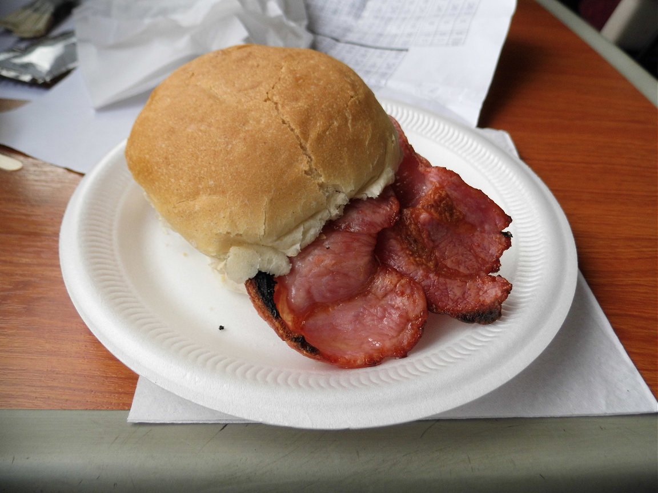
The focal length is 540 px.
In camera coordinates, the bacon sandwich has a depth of 18cm.
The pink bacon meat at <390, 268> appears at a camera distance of 20cm.
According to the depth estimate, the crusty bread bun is 18cm from the camera.
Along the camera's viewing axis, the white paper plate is 18cm out.
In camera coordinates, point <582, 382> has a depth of 19cm.
